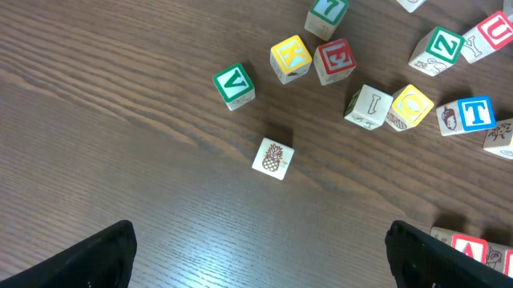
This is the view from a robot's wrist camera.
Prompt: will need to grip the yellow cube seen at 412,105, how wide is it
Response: ~4.0 centimeters

